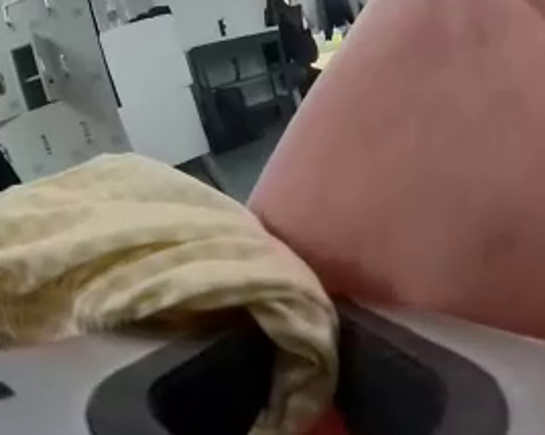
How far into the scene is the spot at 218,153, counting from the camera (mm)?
From the lens, the spot at 218,153 is about 2173 millimetres away.

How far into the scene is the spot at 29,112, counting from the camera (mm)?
From the lens, the spot at 29,112 is about 1677 millimetres away.

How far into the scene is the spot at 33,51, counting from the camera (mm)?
From the lens, the spot at 33,51 is about 1542 millimetres away.

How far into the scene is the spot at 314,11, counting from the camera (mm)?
From the lens, the spot at 314,11 is about 2332 millimetres away.

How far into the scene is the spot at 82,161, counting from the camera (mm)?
From the lens, the spot at 82,161 is about 1930 millimetres away.

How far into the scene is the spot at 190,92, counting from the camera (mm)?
From the lens, the spot at 190,92 is about 1966 millimetres away.

